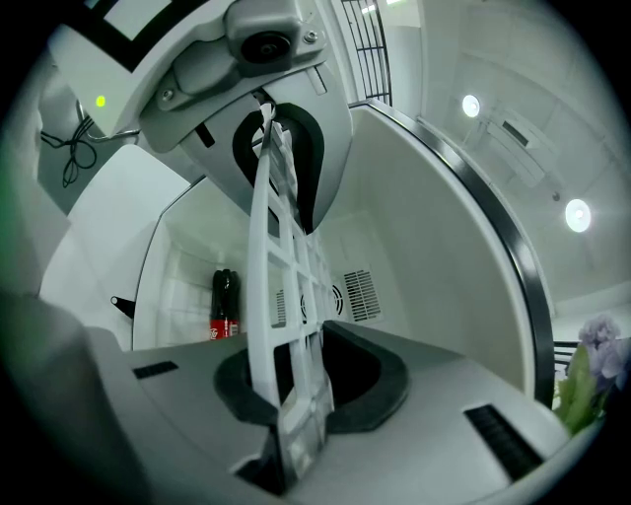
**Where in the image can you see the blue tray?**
I can't see the blue tray here.

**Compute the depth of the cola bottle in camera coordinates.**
28.7 centimetres.

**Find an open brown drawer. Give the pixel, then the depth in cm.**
I don't see an open brown drawer.

